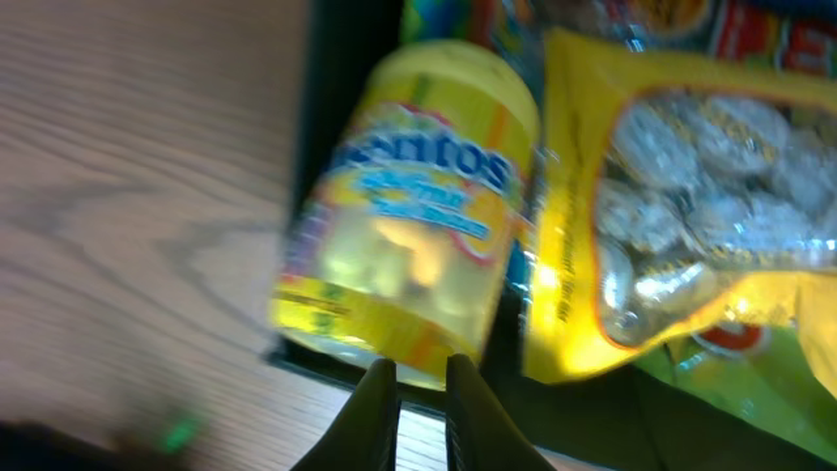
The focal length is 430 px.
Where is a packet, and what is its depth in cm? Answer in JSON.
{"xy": [387, 292], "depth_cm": 9.8}
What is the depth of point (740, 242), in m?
0.109
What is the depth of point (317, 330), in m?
0.099
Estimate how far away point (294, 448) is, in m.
0.247
